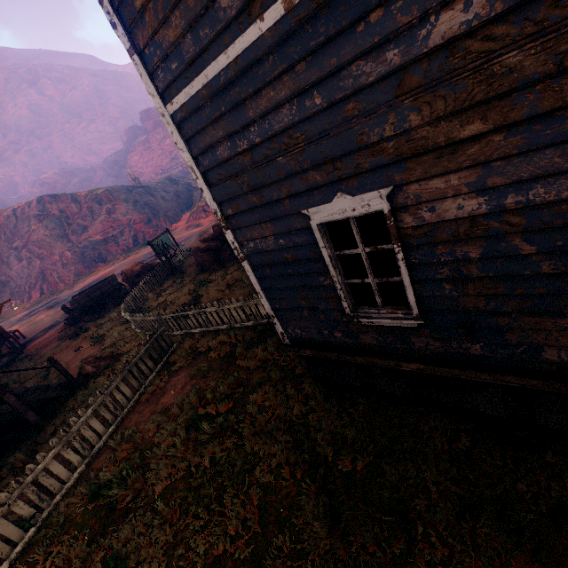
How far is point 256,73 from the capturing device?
275 centimetres

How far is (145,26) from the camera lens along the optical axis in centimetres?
308

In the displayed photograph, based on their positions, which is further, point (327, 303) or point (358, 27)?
point (327, 303)

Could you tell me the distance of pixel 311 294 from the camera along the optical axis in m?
4.15

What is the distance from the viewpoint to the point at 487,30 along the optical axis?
6.02 feet

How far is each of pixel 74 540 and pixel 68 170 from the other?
3805 inches

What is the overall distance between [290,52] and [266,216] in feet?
5.64

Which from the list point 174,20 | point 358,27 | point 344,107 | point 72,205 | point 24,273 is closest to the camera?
point 358,27

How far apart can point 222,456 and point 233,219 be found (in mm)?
4114

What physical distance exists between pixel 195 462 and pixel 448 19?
21.5ft

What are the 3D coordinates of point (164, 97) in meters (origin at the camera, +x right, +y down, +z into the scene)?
(-1.47, -2.30, 3.50)

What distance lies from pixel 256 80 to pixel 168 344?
27.2 feet

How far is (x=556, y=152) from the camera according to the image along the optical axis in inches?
78.2

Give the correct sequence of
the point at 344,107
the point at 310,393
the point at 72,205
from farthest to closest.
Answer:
the point at 72,205 > the point at 310,393 > the point at 344,107

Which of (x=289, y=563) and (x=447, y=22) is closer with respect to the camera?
(x=447, y=22)

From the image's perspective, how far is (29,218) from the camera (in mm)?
45406

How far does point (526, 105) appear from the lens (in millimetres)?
1926

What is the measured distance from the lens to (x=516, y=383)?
10.1 feet

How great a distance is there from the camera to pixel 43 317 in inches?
1000

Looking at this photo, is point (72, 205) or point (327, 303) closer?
point (327, 303)

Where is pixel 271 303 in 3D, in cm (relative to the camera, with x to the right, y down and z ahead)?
(-22, 32, 482)

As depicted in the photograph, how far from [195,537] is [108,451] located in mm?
3646

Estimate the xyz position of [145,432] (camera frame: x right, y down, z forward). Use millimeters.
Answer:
(-3158, 3380, 6457)
